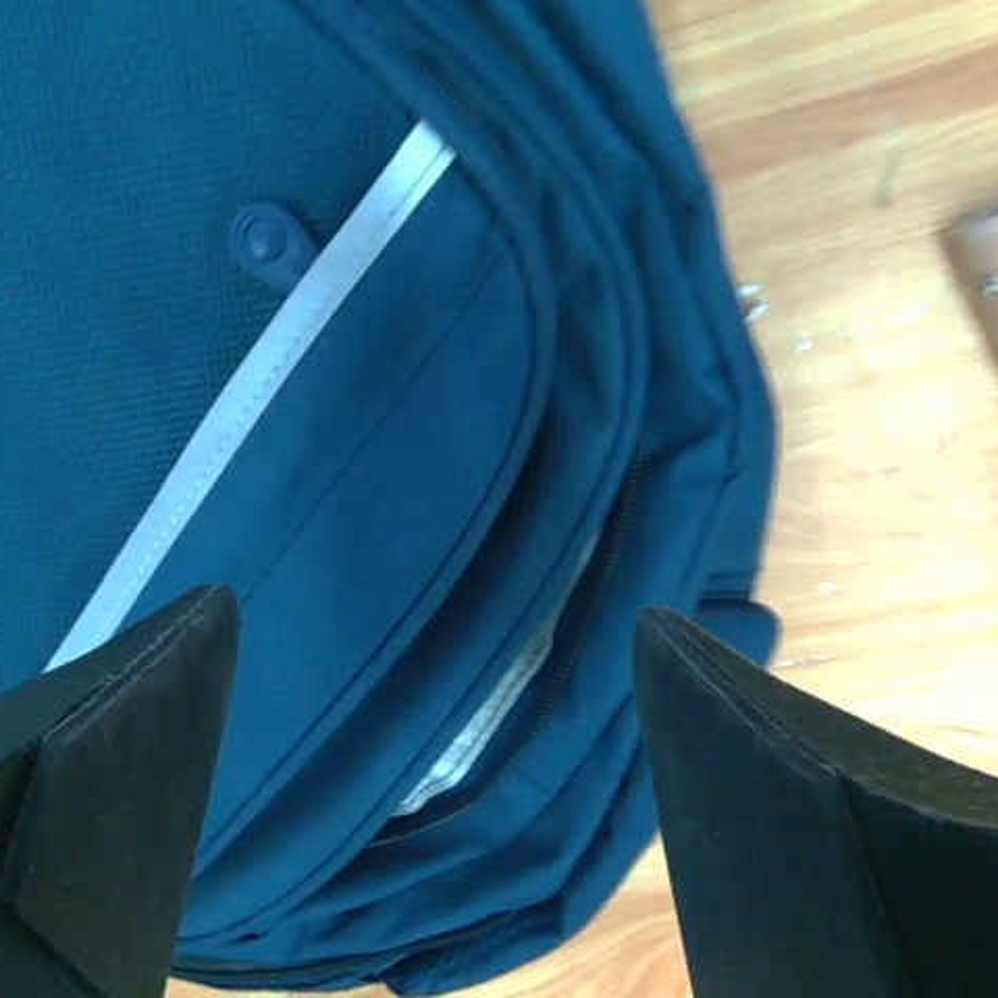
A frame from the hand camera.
How far am I from the backpack at x=215, y=292, measured at the fingertips?
=> The gap from the gripper tips to the backpack at x=215, y=292 is around 9.6 cm.
